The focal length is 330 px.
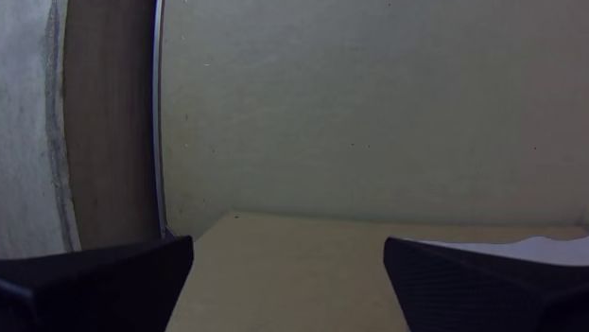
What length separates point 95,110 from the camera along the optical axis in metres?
0.488

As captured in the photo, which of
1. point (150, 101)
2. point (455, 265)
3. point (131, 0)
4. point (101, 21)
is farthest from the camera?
point (150, 101)

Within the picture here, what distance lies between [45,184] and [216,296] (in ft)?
1.235

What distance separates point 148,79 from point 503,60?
692mm

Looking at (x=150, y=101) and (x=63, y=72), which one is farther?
(x=150, y=101)

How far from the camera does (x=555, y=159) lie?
0.486m

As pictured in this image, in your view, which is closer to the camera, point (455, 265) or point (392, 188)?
point (455, 265)

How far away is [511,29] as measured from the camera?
46.4 centimetres

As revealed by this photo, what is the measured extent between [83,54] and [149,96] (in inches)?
7.59

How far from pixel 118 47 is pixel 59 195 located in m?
0.290

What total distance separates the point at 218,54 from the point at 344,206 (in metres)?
0.362

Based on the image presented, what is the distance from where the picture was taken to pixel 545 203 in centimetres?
50.2

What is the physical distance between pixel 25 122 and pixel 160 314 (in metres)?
0.566

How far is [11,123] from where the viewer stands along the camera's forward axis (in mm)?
431

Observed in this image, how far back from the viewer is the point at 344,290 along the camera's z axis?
34.0cm

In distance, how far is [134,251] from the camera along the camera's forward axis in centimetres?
7.1

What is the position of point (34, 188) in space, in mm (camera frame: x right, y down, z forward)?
(-465, 43, 449)

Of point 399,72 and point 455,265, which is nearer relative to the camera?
point 455,265

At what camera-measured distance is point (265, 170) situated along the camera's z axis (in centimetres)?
59.8

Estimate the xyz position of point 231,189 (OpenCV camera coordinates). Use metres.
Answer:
(-0.121, 0.045, 0.617)

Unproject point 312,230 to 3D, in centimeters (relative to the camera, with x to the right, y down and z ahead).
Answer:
(2.8, 10.1, 51.0)

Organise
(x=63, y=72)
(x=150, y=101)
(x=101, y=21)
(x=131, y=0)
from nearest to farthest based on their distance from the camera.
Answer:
(x=63, y=72)
(x=101, y=21)
(x=131, y=0)
(x=150, y=101)

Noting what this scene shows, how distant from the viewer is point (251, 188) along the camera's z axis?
2.000ft
